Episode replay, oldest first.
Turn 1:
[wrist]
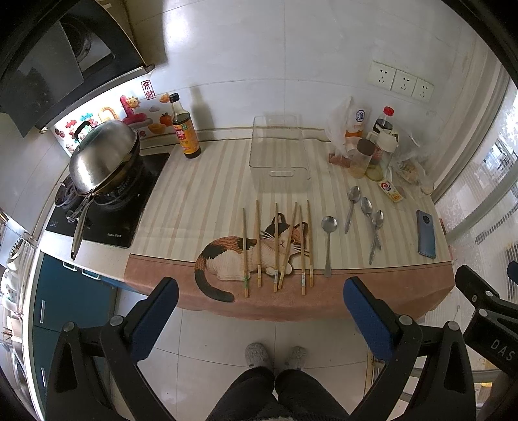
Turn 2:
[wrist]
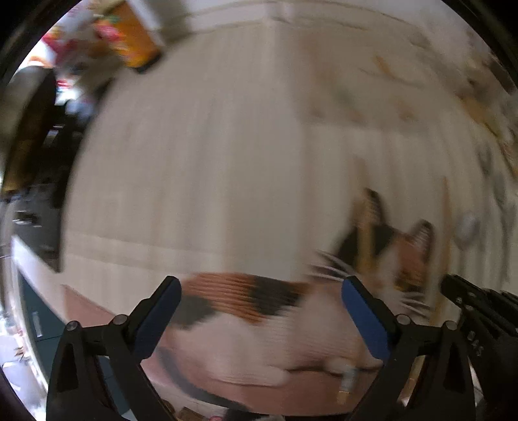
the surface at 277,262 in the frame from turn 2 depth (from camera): 14.8 centimeters
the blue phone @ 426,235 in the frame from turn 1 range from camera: 45.0 centimeters
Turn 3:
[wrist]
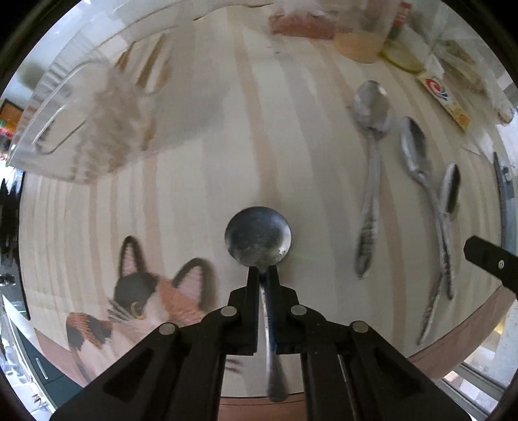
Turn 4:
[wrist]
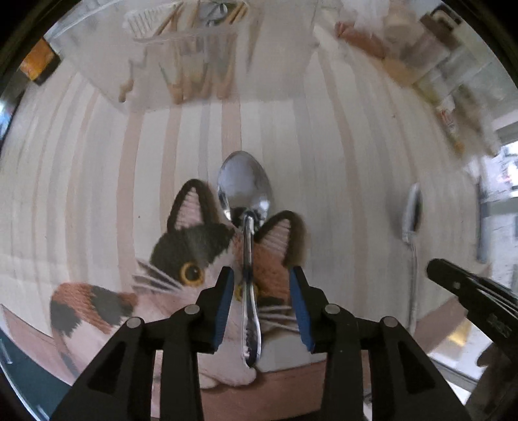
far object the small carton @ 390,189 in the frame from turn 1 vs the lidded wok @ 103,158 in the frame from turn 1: the small carton
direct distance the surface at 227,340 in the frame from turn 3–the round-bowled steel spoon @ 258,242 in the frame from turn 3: 6.8 centimeters
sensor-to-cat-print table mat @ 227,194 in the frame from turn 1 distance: 56.5 centimeters
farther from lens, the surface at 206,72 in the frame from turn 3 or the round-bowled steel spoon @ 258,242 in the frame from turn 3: the surface at 206,72 in the frame from turn 3
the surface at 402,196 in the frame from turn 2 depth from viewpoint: 14.0 centimeters
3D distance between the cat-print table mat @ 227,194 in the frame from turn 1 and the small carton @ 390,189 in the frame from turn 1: 51.6 centimeters
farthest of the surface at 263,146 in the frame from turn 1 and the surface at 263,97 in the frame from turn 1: the surface at 263,146 in the frame from turn 1
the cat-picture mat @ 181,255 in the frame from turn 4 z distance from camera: 14.1 centimeters
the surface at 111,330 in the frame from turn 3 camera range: 13.3 centimeters
